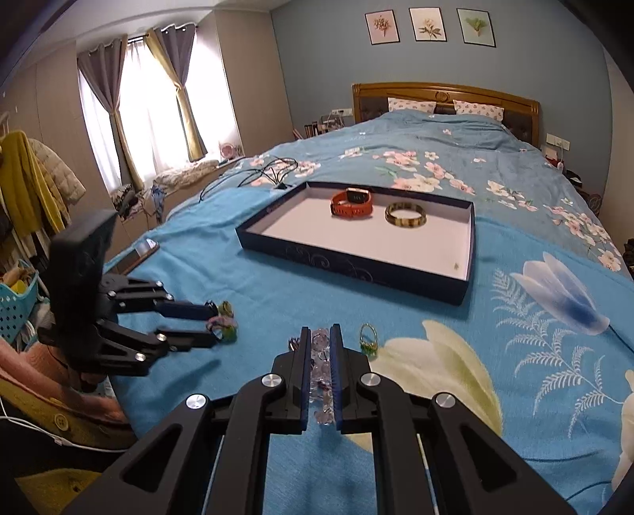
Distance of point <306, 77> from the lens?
213 centimetres

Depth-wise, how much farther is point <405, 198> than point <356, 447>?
22 centimetres

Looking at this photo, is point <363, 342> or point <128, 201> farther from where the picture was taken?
point <128, 201>

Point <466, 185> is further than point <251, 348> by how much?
40 centimetres

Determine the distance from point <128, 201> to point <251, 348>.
217 centimetres

